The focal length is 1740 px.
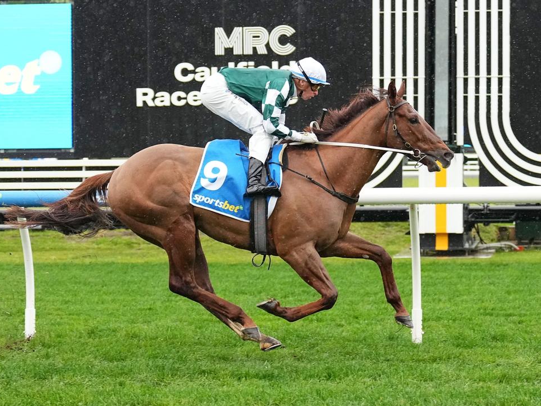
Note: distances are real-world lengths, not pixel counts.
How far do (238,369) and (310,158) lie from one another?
1.44 meters

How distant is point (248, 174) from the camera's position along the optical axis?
922 centimetres

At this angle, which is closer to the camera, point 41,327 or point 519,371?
point 519,371

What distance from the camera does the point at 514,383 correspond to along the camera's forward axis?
798 centimetres

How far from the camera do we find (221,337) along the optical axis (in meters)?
10.7

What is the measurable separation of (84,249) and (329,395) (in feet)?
52.6

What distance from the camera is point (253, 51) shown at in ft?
61.3

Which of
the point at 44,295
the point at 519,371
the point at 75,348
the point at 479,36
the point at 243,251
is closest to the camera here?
the point at 519,371

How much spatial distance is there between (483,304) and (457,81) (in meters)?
5.90

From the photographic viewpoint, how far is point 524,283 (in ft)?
52.1

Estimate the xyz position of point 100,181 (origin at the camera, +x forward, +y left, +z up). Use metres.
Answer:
(10.24, 1.00, 0.12)

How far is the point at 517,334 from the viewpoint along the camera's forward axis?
35.1ft

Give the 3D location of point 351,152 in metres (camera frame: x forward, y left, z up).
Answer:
(9.55, -0.44, 0.28)

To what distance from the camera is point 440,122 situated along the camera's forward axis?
61.3ft

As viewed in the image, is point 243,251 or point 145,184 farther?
point 243,251

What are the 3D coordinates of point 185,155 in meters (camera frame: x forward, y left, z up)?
(9.62, 0.47, 0.26)

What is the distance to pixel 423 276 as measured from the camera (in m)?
16.8

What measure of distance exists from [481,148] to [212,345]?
29.9ft

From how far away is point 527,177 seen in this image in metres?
18.7

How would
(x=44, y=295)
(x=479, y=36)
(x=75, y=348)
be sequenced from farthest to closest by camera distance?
(x=479, y=36), (x=44, y=295), (x=75, y=348)

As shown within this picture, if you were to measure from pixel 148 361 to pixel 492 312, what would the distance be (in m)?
4.20

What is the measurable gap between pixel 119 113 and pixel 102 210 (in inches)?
351
